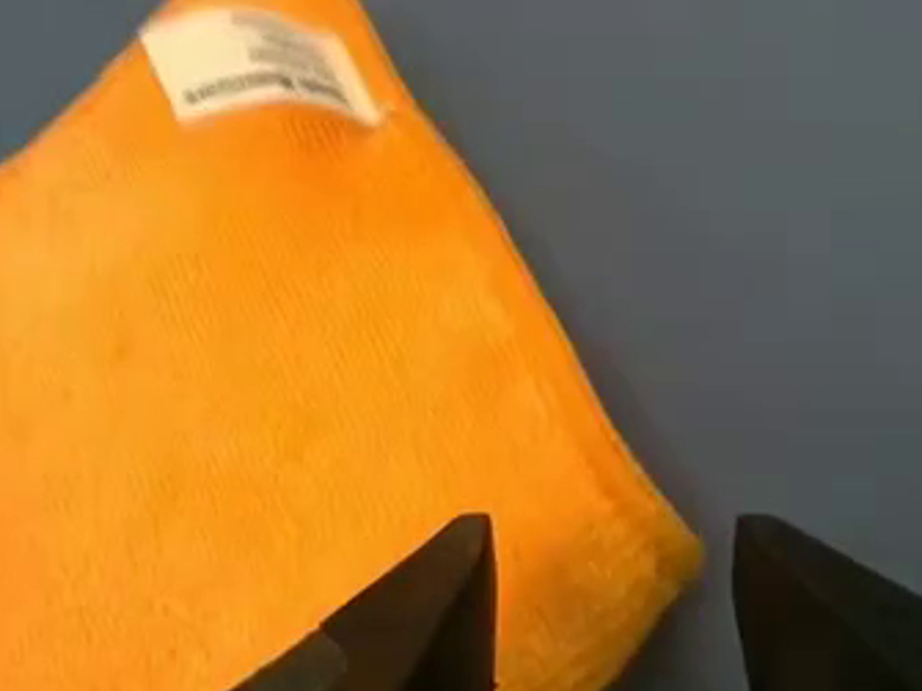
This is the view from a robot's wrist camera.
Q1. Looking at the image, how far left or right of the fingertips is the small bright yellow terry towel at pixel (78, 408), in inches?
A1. Left: 3.5 inches.

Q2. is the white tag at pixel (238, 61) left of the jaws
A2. Yep.

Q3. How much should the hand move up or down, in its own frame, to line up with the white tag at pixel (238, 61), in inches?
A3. Up: 2.3 inches.

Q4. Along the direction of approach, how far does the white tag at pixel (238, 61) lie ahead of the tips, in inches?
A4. 2.6 inches.

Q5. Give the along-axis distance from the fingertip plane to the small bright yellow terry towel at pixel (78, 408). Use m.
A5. 0.048 metres.

